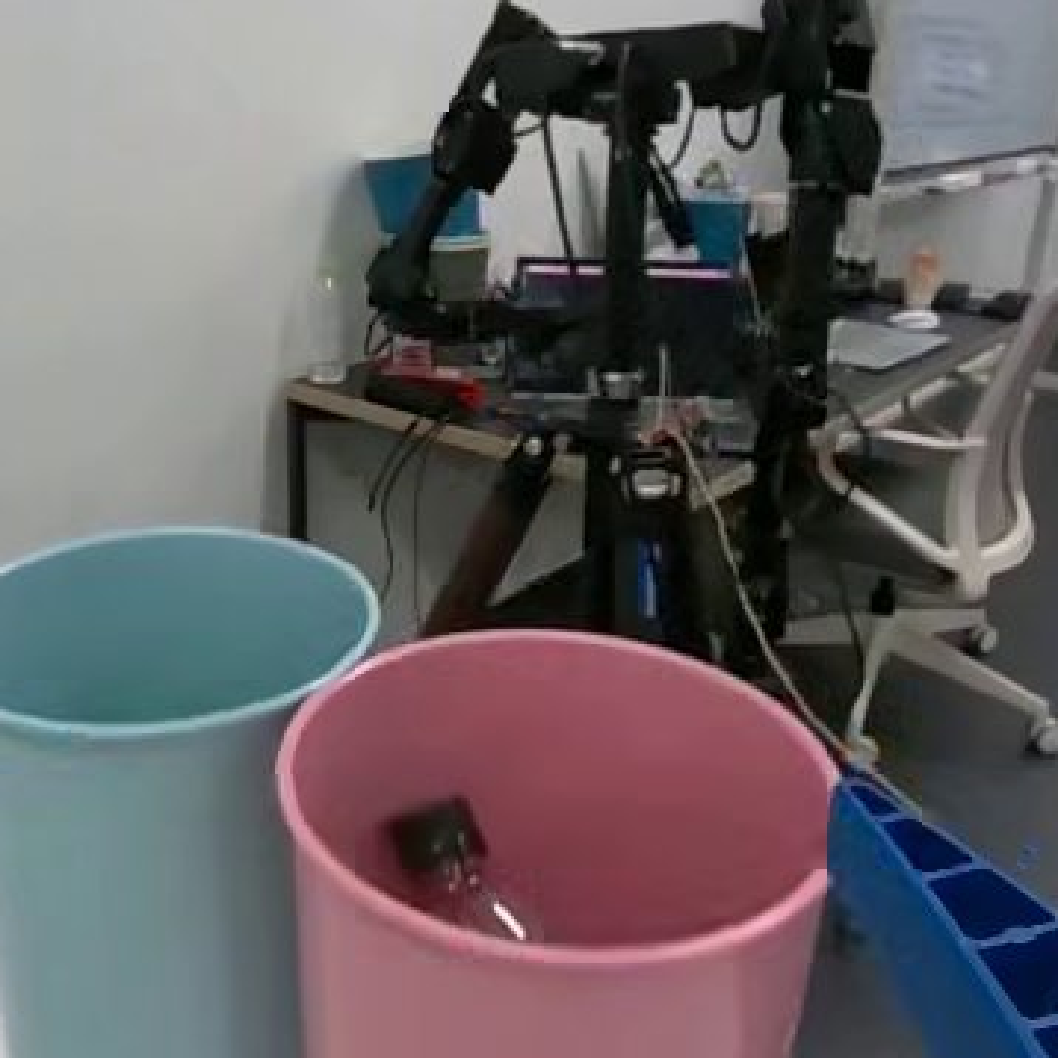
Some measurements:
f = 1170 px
What depth does the camera see the dark cap at x=438, y=834 at?
Answer: about 16.2 inches
Measure longest side of the dark cap at x=438, y=834.
Answer: about 1.2 inches
Measure the width of the dark cap at x=438, y=834 from the image.
Answer: about 0.8 inches
